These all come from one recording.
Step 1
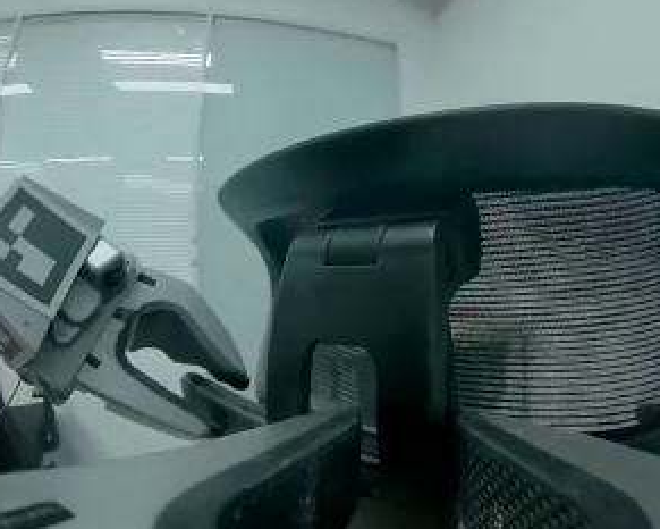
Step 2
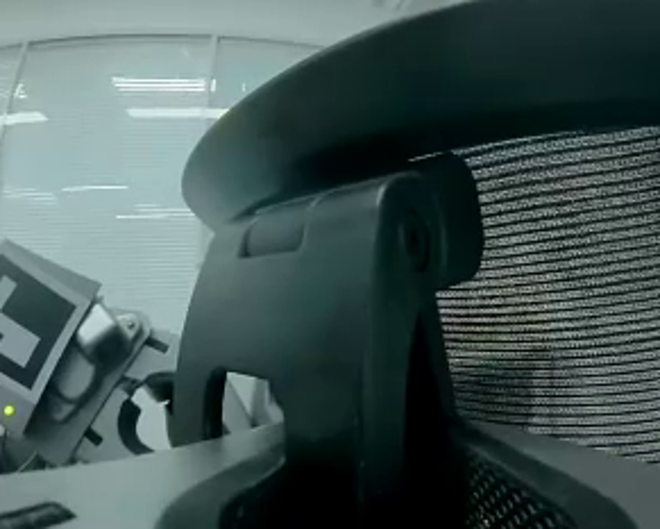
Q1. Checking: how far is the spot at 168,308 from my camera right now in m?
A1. approximately 1.51 m

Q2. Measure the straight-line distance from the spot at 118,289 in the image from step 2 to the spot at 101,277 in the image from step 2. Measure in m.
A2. approximately 0.10 m

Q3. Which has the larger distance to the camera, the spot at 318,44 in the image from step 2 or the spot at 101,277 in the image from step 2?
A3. the spot at 318,44 in the image from step 2

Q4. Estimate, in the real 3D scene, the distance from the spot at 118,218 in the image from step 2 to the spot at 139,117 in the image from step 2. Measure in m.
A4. approximately 0.49 m

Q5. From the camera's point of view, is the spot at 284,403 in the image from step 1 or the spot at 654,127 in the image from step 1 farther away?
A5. the spot at 284,403 in the image from step 1

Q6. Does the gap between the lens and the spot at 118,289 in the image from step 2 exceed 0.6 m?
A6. yes

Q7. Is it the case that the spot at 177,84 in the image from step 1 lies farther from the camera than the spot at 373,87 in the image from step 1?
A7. no

